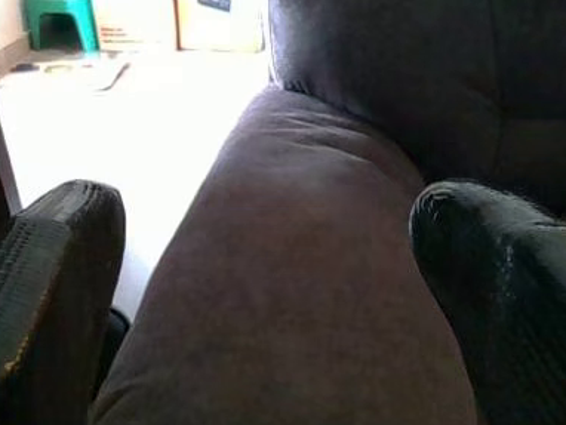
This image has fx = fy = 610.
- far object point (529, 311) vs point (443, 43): Point (443, 43).
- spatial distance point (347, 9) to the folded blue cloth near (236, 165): Not in this picture.
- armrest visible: Yes.
